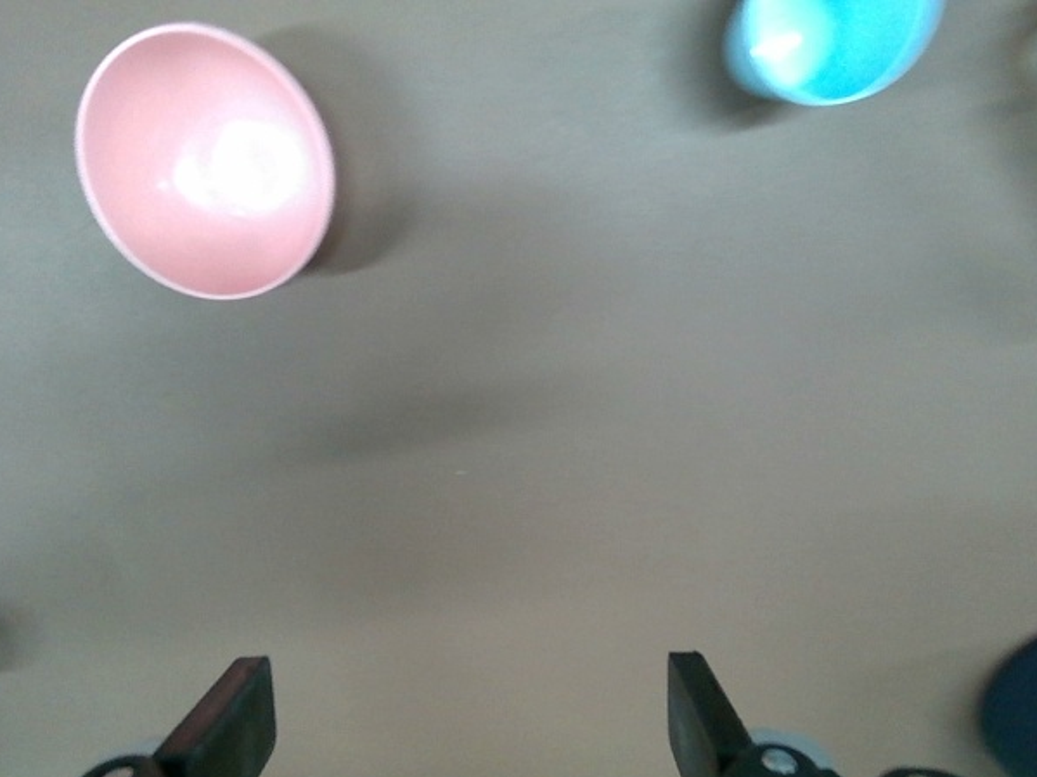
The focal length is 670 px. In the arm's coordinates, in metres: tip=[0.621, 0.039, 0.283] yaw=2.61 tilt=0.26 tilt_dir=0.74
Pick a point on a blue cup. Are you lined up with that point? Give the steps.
Blue cup: pixel (816, 52)
Going straight down, the gripper lands at: (530, 355)
Offset right in the image ≈ 0.154 m
Offset up in the image ≈ 0.170 m
Image right, in the arm's axes = (cos(yaw), sin(yaw)) = (cos(2.61), sin(2.61)) = (-0.862, 0.507)
Image up, in the arm's axes = (-sin(yaw), cos(yaw)) = (-0.507, -0.862)
Move = offset right · image right + offset up · image up = 0.154 · (-0.862, 0.507) + 0.170 · (-0.507, -0.862) = (-0.219, -0.068) m
Goal = tip + move = (0.621, 0.039) + (-0.219, -0.068) = (0.402, -0.029) m
Length of the move = √((-0.219)² + (-0.068)²) = 0.229 m
Lined up (within 0.02 m)? 0.229 ≥ 0.02, so no
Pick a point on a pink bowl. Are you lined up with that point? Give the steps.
Pink bowl: pixel (205, 160)
Going straight down, the gripper lands at: (530, 355)
Offset right in the image ≈ -0.186 m
Offset up in the image ≈ 0.119 m
Image right, in the arm's axes = (cos(yaw), sin(yaw)) = (cos(2.61), sin(2.61)) = (-0.862, 0.507)
Image up, in the arm's axes = (-sin(yaw), cos(yaw)) = (-0.507, -0.862)
Move = offset right · image right + offset up · image up = -0.186 · (-0.862, 0.507) + 0.119 · (-0.507, -0.862) = (0.100, -0.197) m
Goal = tip + move = (0.621, 0.039) + (0.100, -0.197) = (0.721, -0.158) m
Length of the move = √(0.100² + (-0.197)²) = 0.221 m
Lined up (within 0.02 m)? 0.221 ≥ 0.02, so no
